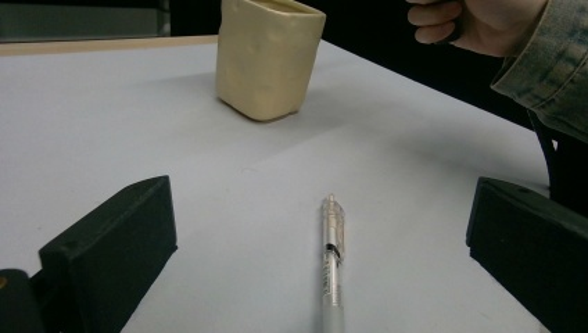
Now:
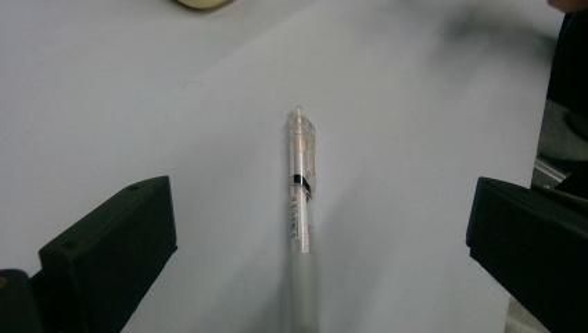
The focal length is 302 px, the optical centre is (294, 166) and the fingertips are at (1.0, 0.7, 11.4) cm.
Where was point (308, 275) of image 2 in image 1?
[338, 325]
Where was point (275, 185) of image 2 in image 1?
[309, 252]
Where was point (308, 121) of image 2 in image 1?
[339, 206]
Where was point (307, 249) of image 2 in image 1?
[337, 303]
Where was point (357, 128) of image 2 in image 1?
[380, 217]
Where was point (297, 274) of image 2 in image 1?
[328, 323]
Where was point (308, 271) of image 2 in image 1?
[338, 321]
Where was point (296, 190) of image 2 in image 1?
[328, 256]
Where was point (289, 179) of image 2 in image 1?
[322, 248]
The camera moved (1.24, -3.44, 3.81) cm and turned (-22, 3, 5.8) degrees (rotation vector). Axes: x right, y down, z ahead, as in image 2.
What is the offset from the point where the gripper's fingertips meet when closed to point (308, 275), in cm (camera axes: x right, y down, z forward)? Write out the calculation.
In image 1: (338, 325)
Lens distortion: small
Corrected for the turn = (338, 325) rotated by (22, -3, -5.8) degrees = (326, 192)
Disparity in y = 192 - 275 = -83 px
Pixels from centre = 192 - 166 = 26 px
Depth = (focal length × move down - pixels from centre × move ahead) / disparity = (302 × (-3.44) - 26 × 3.81) / (-83) = (-1038.88 - 99.06) / (-83) = -1137.94 / (-83) = 13.7 cm
Right of the camera = (x - centre x) × depth / focal length = (308 - 294) × 13.7 / 302 = 0.6 cm
Down from the camera = (y - centre y) × depth / focal length = (275 - 166) × 13.7 / 302 = 4.9 cm
Offset = (right, down, depth) - fingertips = (0.6, 4.9, 13.7) - (1.0, 0.7, 11.4) = (-0.4, 4.2, 2.3) cm
Between the fingers? no
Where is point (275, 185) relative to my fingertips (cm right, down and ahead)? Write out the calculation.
In image 1: (309, 252)
Lens distortion: small
Corrected for the turn = (309, 252) rotated by (22, -3, -5.8) degrees = (295, 133)
Disparity in y = 133 - 185 = -52 px
Pixels from centre = 133 - 166 = -33 px
Depth = (focal length × move down - pixels from centre × move ahead) / disparity = (302 × (-3.44) - (-33) × 3.81) / (-52) = (-1038.88 - (-125.73)) / (-52) = -913.15 / (-52) = 17.6 cm
Right of the camera = (x - centre x) × depth / focal length = (275 - 294) × 17.6 / 302 = -1.1 cm
Down from the camera = (y - centre y) × depth / focal length = (185 - 166) × 17.6 / 302 = 1.1 cm
Offset = (right, down, depth) - fingertips = (-1.1, 1.1, 17.6) - (1.0, 0.7, 11.4) = (-2.1, 0.4, 6.2) cm
Between the fingers? no
